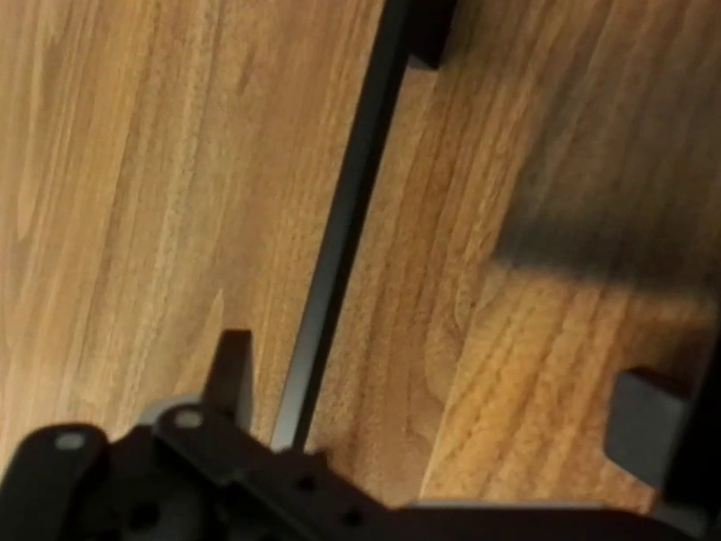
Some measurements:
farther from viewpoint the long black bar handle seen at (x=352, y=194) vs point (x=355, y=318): point (x=355, y=318)
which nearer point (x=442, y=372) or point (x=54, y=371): point (x=442, y=372)
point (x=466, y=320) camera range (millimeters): 238
